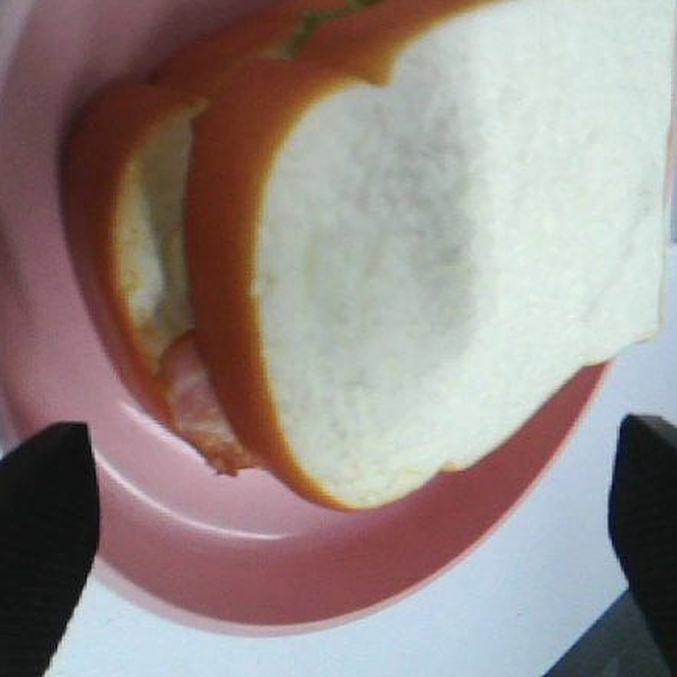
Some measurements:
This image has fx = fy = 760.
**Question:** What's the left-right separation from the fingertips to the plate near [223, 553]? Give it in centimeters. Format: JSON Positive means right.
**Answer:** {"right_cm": -3.1}

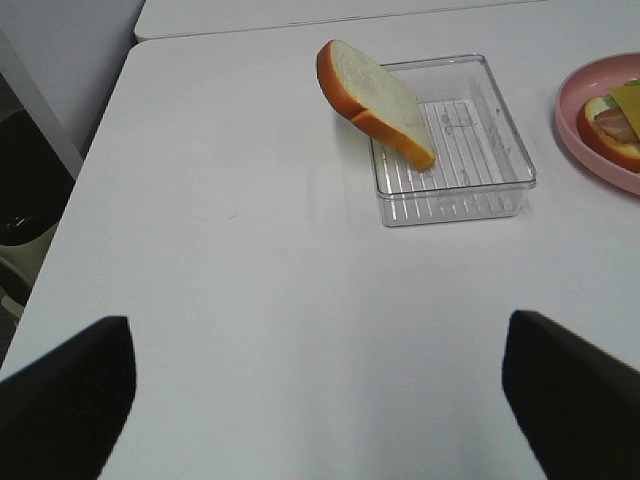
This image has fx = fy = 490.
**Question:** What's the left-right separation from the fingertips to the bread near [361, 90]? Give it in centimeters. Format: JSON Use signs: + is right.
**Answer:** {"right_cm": 4.4}

